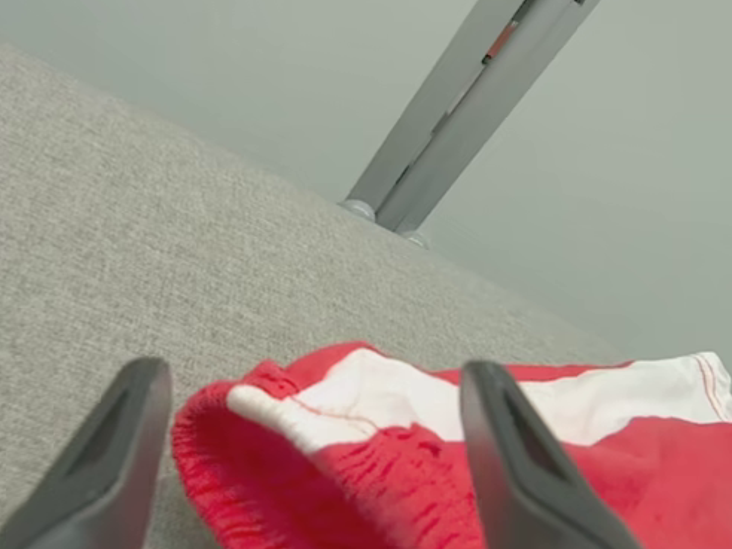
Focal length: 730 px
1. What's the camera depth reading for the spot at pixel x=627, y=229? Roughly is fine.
0.70 metres
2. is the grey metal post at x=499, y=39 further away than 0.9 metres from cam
Nope
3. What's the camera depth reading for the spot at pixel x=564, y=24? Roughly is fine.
0.59 metres
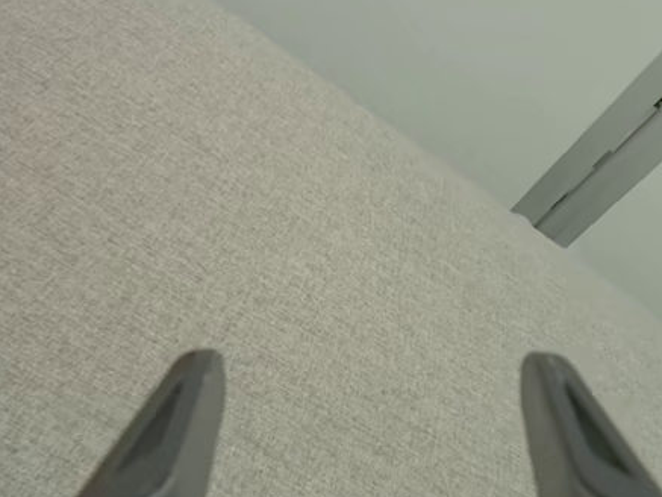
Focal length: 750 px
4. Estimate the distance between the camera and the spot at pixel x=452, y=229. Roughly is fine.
0.37 metres
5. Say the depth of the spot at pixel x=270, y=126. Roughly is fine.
0.34 metres
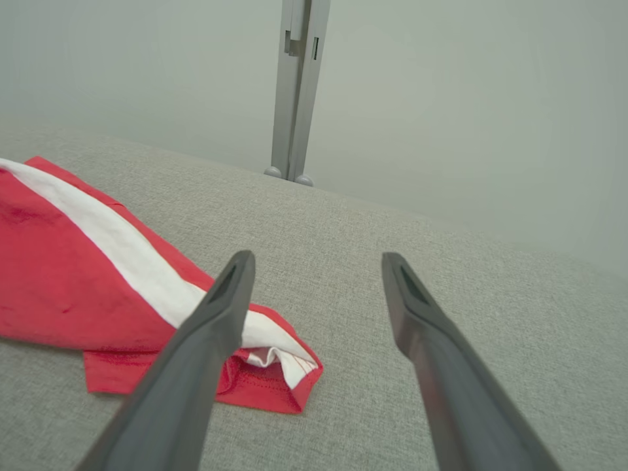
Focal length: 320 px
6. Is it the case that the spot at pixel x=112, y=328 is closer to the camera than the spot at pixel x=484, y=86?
Yep
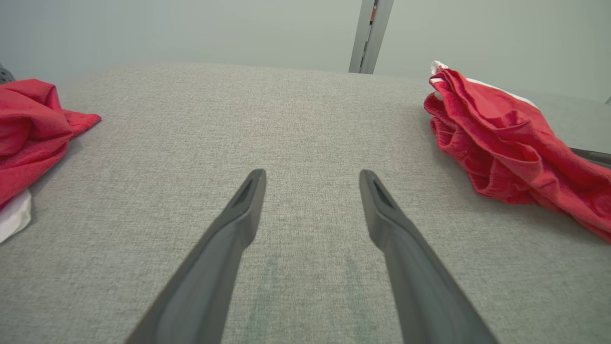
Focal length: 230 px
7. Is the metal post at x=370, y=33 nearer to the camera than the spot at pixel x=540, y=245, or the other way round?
The spot at pixel x=540, y=245
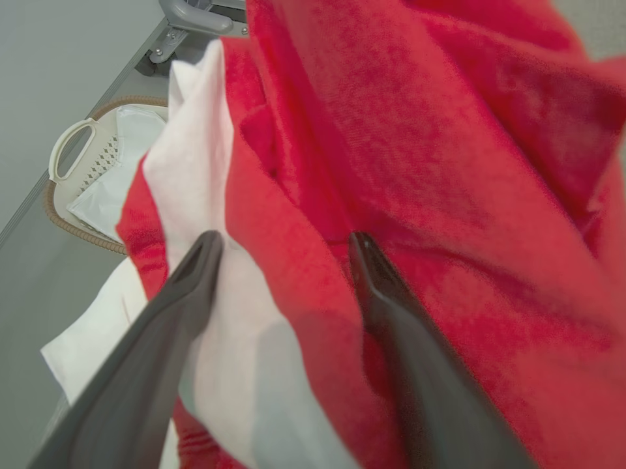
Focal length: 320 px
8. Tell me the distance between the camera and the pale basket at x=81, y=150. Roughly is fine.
0.49 metres
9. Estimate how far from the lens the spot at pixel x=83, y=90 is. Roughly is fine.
0.52 metres
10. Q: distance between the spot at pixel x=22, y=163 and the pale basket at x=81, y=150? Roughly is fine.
0.10 metres
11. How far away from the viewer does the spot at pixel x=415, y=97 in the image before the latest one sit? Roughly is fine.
0.32 metres
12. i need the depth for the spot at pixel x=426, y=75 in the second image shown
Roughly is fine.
0.70 metres
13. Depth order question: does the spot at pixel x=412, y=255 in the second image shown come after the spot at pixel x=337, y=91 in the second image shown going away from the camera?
Nope
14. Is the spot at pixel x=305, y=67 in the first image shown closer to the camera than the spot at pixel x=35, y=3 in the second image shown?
Nope
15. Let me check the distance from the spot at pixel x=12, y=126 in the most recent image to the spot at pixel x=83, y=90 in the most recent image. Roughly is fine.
0.14 metres
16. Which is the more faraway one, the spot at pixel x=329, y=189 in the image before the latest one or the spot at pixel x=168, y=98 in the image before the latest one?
The spot at pixel x=168, y=98 in the image before the latest one
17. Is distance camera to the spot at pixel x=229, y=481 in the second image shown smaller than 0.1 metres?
Nope
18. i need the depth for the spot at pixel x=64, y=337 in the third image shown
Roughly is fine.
0.17 metres
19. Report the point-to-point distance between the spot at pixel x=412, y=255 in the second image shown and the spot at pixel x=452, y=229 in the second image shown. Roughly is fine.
0.05 metres
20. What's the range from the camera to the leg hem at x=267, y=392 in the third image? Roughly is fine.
0.18 metres
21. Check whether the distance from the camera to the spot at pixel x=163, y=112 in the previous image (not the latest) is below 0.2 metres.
Nope
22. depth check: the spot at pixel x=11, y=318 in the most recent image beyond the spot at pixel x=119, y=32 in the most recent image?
Nope
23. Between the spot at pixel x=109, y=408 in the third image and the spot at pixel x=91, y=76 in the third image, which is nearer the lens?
The spot at pixel x=109, y=408 in the third image
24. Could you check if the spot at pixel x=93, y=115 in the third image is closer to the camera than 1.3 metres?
Yep
